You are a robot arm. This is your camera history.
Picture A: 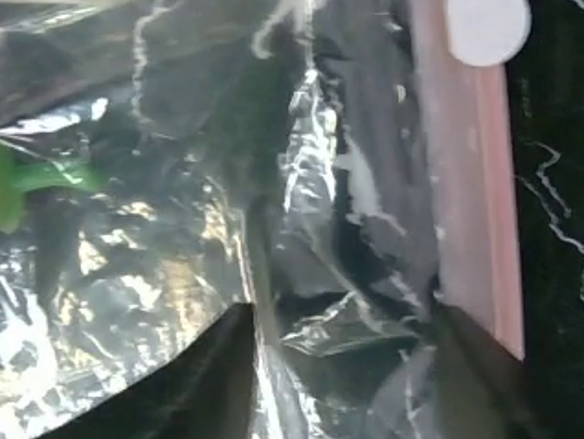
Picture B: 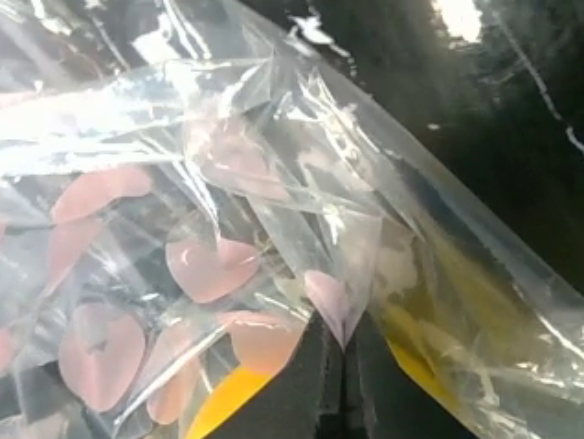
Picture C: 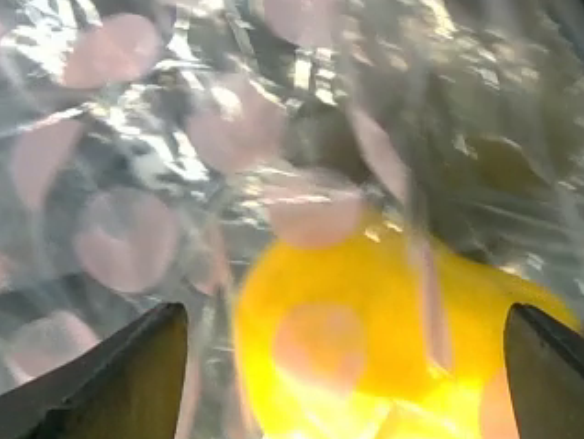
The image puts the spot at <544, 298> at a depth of 171 mm.
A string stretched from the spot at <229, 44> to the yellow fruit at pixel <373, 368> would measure 94 mm.
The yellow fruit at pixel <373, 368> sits 165 mm from the camera.
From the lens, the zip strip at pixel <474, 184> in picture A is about 134 mm away.
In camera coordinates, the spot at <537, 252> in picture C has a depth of 200 mm.
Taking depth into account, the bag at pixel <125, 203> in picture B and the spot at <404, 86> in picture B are 75 mm apart.
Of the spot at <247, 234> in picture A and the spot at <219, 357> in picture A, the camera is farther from the spot at <247, 234> in picture A.
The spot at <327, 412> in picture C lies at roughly 170 mm from the camera.
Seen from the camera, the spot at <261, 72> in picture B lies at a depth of 127 mm.
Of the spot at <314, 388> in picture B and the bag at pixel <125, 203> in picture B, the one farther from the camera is the bag at pixel <125, 203> in picture B.
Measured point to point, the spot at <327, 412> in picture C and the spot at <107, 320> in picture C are 121 mm apart.
